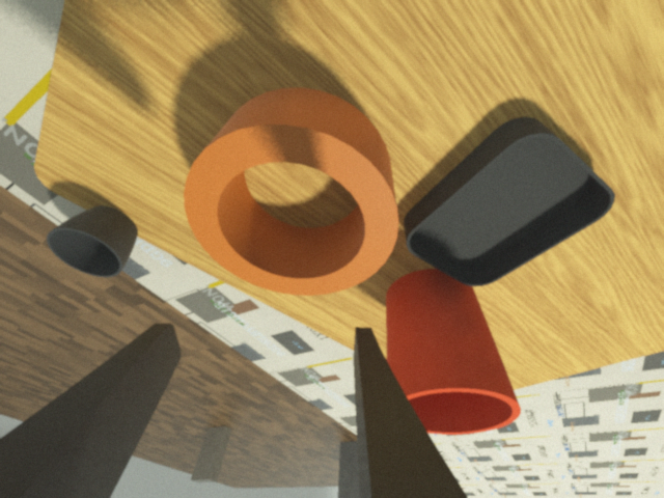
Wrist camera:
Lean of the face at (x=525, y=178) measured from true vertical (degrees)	90°
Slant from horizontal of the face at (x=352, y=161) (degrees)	0°
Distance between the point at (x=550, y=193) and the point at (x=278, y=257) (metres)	0.170 m
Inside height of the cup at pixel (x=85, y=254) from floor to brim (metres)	0.030 m
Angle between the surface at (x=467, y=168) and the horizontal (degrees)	90°
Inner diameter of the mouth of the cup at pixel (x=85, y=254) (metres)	0.043 m
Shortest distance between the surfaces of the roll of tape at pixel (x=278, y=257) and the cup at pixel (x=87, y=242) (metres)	0.076 m
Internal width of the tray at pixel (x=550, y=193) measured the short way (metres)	0.074 m
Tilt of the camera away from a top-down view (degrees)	44°
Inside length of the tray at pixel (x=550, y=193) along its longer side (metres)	0.093 m
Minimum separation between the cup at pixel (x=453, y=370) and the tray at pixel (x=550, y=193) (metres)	0.007 m
